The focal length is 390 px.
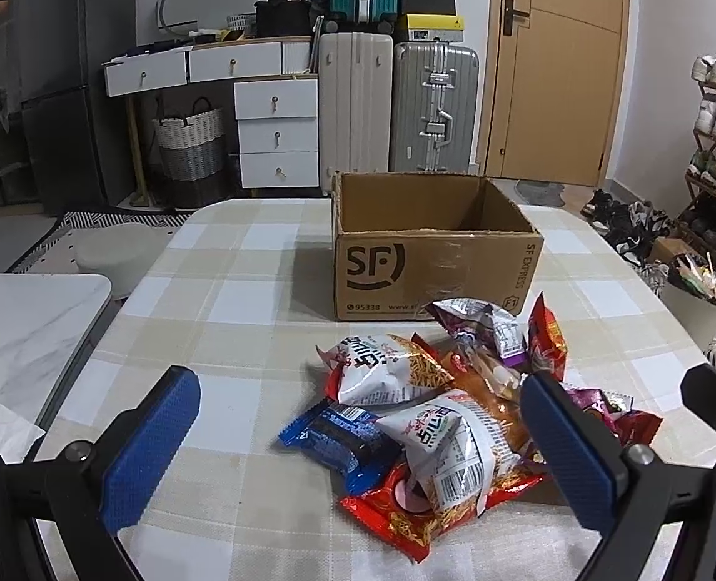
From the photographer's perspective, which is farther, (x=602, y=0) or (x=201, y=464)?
(x=602, y=0)

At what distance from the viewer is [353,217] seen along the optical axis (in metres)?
0.572

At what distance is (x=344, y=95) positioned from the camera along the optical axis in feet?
5.812

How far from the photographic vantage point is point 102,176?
5.734ft

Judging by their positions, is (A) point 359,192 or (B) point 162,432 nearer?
(B) point 162,432

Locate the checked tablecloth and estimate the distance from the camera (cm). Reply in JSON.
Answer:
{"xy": [221, 305], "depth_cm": 47.0}

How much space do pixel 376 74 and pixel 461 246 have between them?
1.677 metres

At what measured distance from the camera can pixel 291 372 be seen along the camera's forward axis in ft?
1.266

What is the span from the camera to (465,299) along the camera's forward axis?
0.368 m

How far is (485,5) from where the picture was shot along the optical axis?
75.28 inches

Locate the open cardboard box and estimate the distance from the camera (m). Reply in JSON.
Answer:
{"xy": [433, 255], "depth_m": 0.406}

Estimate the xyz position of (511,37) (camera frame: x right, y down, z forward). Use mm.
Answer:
(1089, -1758, 2100)

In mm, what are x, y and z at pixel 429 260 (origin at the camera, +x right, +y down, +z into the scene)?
(77, -32, 409)

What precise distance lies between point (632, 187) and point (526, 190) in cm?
105.4

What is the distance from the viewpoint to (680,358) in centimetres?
38.8

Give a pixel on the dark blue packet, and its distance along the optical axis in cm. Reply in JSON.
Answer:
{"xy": [336, 433], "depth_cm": 28.7}

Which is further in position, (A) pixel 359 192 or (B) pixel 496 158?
(B) pixel 496 158

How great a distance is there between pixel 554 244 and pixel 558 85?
8.118 feet

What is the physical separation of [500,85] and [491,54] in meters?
0.248

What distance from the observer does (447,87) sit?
173.4 centimetres
